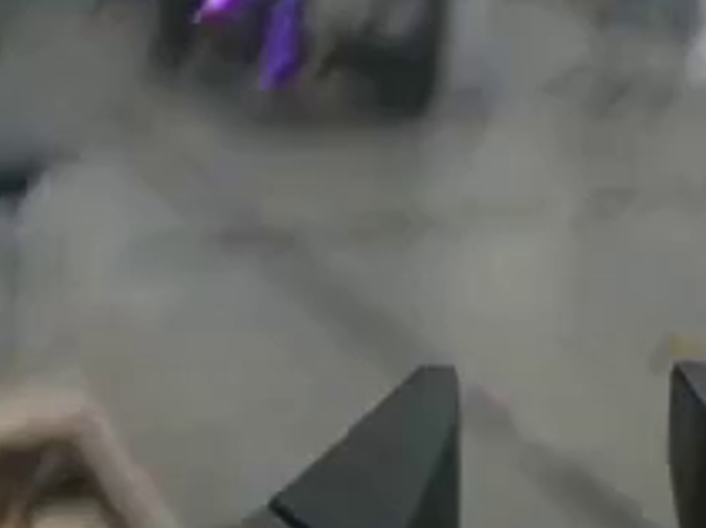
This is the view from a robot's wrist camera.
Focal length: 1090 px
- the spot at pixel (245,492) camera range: 2.37 meters
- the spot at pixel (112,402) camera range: 2.66 meters
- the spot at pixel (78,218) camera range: 3.67 meters
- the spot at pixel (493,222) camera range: 4.01 meters
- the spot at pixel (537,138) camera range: 5.04 meters
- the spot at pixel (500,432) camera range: 2.67 meters
